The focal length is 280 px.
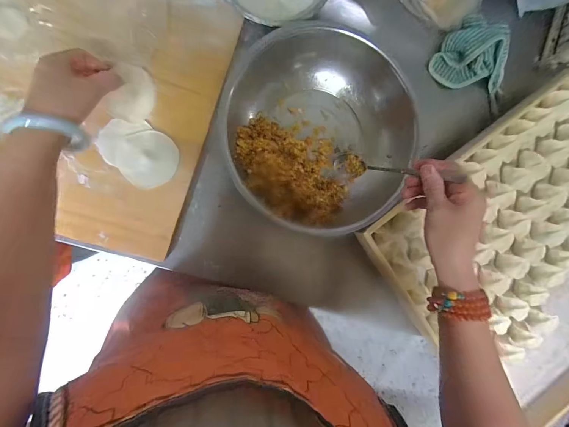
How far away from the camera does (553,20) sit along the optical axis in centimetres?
53.2

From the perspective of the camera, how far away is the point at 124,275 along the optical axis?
124.8 centimetres

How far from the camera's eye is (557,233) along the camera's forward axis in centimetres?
50.0

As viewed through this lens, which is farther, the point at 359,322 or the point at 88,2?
the point at 359,322

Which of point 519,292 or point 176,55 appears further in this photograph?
point 519,292

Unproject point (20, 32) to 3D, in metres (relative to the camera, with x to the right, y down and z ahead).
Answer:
(-0.353, -0.242, 0.379)

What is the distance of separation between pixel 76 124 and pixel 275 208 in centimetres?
25.5

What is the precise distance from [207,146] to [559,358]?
29.65 inches

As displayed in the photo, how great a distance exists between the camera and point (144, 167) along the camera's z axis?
0.42 m

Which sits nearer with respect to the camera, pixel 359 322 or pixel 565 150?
pixel 565 150

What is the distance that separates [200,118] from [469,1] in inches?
19.00

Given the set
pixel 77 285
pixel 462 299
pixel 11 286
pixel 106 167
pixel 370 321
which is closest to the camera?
pixel 11 286

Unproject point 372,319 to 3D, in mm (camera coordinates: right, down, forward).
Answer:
(441, 529, 1424)

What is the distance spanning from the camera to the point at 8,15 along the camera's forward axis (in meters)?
0.38

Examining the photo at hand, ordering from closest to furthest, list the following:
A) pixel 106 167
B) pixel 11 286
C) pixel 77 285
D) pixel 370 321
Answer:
pixel 11 286 → pixel 106 167 → pixel 77 285 → pixel 370 321

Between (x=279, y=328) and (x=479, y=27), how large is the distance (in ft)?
1.85

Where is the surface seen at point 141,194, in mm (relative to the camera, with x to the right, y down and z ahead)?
(-213, -29, 421)

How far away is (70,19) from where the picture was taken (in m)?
0.40

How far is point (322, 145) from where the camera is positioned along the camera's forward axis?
18.85 inches

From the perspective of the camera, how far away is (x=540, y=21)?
0.54m

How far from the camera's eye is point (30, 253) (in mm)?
258

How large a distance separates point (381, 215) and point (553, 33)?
51.5 centimetres

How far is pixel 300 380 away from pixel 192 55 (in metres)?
0.45
